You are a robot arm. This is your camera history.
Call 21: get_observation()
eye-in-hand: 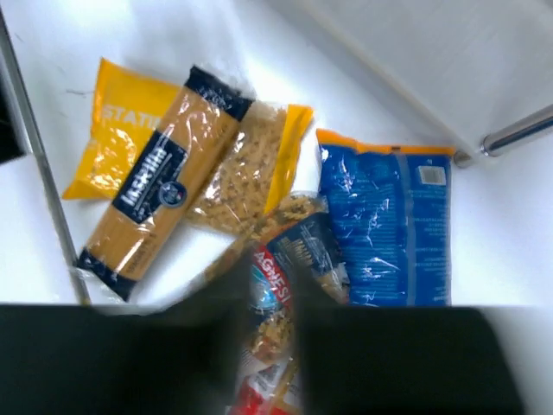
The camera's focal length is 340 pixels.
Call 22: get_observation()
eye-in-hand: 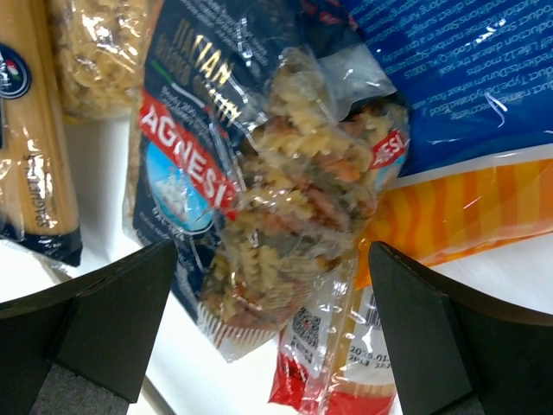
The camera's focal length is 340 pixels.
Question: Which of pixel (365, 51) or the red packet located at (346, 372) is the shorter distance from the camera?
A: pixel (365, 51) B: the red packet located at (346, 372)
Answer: A: pixel (365, 51)

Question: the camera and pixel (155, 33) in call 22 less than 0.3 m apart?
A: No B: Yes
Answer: B: Yes

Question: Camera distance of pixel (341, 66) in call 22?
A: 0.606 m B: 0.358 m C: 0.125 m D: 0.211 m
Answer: C: 0.125 m

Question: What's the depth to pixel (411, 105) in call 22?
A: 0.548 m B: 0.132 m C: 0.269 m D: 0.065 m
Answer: B: 0.132 m

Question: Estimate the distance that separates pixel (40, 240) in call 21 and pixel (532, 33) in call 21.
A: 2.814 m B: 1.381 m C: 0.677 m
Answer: C: 0.677 m

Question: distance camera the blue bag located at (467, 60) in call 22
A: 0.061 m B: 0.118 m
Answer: B: 0.118 m

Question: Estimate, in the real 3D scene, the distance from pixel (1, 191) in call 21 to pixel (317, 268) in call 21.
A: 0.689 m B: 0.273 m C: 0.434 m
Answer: C: 0.434 m

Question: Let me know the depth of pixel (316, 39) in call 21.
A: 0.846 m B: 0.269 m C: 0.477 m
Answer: C: 0.477 m

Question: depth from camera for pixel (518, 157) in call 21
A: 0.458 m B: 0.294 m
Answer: A: 0.458 m

